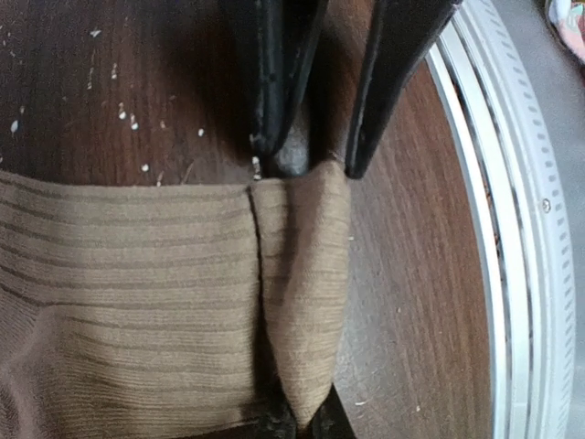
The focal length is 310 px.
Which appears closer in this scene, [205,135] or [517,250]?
[205,135]

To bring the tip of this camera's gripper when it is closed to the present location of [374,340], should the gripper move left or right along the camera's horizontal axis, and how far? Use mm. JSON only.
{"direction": "right", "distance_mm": 27}

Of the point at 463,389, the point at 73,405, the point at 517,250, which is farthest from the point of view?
the point at 517,250

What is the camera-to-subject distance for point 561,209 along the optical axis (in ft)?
0.58

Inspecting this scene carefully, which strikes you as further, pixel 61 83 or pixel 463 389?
pixel 463 389

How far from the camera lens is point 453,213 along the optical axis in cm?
13.2

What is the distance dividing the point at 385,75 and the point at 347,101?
0.173 ft

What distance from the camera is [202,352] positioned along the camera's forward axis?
0.09m

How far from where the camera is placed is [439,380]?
0.398 feet

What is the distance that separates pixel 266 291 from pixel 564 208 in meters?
0.24

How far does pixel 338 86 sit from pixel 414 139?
4.1 cm

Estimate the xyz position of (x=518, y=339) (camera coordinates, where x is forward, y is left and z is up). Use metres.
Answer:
(0.148, -0.133, -0.068)

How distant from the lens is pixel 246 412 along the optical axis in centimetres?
8.8

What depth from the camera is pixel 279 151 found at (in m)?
0.10

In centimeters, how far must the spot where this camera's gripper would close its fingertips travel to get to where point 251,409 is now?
1.9

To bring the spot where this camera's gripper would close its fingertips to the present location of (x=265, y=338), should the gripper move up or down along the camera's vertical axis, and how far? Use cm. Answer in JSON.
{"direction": "up", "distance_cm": 1.9}

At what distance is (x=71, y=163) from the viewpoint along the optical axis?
0.08 metres

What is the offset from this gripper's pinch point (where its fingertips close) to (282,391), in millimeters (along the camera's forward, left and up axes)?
(-17, 6, 8)

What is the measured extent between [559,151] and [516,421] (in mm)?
213

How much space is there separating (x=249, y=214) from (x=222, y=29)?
0.07 meters

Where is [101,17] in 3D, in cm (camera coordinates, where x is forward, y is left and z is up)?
(8.2, 7.6, 8.1)

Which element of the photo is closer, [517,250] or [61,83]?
[61,83]

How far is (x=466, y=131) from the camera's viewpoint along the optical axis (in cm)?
14.4

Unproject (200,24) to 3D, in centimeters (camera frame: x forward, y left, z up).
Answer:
(9.6, 3.8, 7.8)

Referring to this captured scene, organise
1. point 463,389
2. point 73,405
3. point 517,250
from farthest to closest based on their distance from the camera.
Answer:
point 517,250 > point 463,389 > point 73,405

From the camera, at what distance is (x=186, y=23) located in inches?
3.71
